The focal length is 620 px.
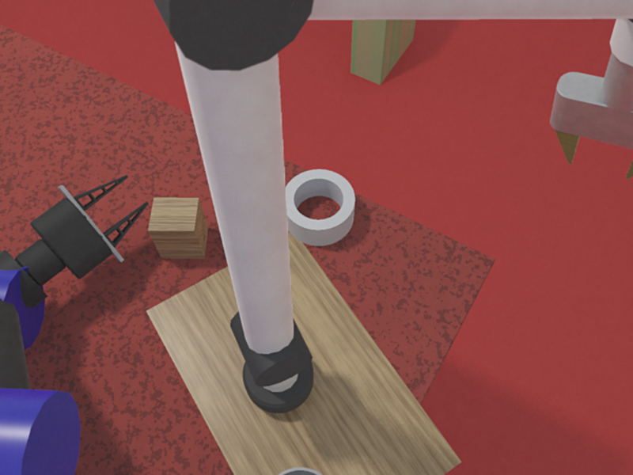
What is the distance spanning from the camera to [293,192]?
947 millimetres

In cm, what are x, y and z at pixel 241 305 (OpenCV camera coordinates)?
(-7.2, 6.5, 59.2)

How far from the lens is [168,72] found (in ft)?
7.133

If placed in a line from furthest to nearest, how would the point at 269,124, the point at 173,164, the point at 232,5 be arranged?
the point at 173,164
the point at 269,124
the point at 232,5

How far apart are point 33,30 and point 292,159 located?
1151 millimetres

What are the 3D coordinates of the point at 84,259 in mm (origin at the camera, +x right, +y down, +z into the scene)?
(-315, 30, 838)

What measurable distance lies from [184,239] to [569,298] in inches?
47.89

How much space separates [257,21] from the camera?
0.290m

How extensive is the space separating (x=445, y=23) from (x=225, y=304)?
1738 mm

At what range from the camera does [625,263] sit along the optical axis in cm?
176.2

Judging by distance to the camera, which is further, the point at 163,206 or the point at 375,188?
the point at 375,188

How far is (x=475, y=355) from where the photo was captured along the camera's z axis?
1.632 metres

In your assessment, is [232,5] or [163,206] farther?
[163,206]

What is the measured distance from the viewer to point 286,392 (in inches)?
31.66

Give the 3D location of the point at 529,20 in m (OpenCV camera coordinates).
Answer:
(0.785, -0.800, 2.274)

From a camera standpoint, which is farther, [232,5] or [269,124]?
[269,124]

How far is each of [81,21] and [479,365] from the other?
1871mm

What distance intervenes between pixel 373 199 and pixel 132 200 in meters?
1.004

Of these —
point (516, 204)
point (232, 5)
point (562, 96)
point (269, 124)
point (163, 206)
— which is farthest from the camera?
point (516, 204)

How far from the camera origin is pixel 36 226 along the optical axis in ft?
2.666

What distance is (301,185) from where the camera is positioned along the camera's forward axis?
958 mm

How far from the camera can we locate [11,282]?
76.7 centimetres

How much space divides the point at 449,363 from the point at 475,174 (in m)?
0.628
